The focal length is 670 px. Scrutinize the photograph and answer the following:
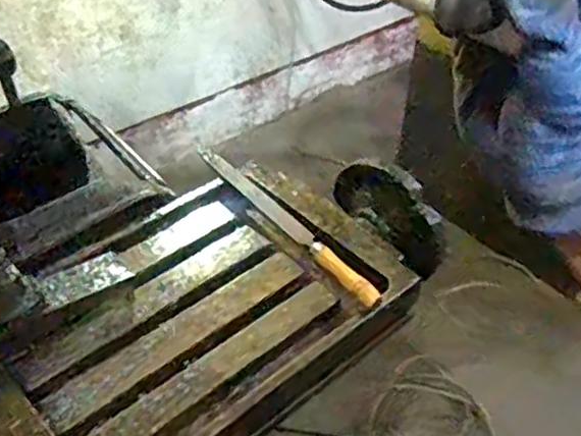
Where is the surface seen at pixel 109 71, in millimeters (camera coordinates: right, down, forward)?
(-509, -410, 1889)

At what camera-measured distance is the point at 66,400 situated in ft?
1.672

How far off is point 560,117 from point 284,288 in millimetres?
374

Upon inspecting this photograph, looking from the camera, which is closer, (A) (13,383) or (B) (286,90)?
(A) (13,383)

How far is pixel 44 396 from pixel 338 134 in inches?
78.26

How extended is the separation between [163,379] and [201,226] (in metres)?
0.188

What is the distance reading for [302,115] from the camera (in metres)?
2.380

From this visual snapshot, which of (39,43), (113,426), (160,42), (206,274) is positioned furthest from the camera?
(160,42)

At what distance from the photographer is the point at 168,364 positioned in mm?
545

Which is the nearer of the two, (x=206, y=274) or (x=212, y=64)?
(x=206, y=274)

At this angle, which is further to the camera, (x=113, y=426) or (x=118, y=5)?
(x=118, y=5)

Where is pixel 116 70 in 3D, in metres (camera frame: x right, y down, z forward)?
(-0.493, -0.417, 1.906)

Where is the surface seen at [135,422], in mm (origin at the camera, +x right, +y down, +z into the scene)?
(-118, 156, 510)

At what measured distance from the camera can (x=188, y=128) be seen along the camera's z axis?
2.215 metres

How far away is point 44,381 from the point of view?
523mm

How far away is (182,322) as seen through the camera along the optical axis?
0.584 meters

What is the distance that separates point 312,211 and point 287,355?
172 mm

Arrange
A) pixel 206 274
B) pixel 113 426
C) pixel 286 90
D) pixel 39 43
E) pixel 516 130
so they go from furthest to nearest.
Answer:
pixel 286 90
pixel 39 43
pixel 206 274
pixel 113 426
pixel 516 130

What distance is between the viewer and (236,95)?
7.516ft

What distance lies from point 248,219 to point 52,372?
0.258m

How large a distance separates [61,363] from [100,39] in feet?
4.757

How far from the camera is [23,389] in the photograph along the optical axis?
0.510 m

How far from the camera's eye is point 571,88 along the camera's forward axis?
0.235 metres
